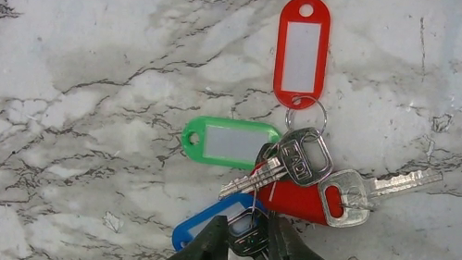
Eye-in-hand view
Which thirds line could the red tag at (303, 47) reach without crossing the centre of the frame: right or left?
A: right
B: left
A: right
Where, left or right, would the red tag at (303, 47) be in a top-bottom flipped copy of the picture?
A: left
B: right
B: right
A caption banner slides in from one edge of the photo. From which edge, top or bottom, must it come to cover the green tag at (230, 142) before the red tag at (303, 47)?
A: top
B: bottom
B: bottom
